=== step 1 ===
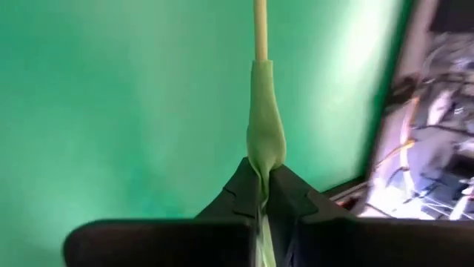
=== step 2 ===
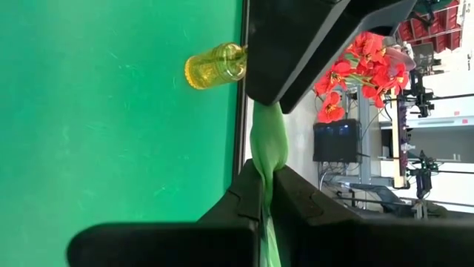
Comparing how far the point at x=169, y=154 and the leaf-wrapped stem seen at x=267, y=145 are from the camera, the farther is the point at x=169, y=154.
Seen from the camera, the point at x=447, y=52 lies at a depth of 4.058 meters.
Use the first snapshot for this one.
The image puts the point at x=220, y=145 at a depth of 0.266 meters.
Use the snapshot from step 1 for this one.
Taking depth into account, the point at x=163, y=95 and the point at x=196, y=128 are 0.048 meters apart.
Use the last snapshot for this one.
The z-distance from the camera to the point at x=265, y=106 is 0.102 meters.
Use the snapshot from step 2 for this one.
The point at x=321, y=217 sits 0.058 meters from the camera.
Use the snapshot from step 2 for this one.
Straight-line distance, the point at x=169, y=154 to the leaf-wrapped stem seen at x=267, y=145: 0.331 meters.
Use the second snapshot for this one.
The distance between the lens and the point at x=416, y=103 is 3.757 meters.
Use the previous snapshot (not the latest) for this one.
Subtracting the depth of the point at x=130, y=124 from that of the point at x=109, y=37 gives -0.027 meters.
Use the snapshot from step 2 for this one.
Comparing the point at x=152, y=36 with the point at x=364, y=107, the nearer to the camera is the point at x=152, y=36.
